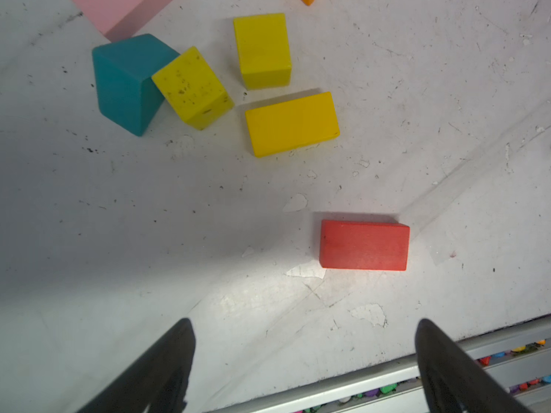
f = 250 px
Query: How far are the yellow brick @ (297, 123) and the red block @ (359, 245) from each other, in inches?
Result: About 3.4 in
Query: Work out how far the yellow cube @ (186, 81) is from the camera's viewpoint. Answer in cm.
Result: About 14.0 cm
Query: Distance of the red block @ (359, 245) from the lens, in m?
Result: About 0.172 m
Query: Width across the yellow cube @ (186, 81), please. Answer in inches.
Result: About 1.1 in
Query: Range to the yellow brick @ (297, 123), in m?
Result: About 0.163 m
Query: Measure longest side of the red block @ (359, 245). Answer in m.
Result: About 0.061 m
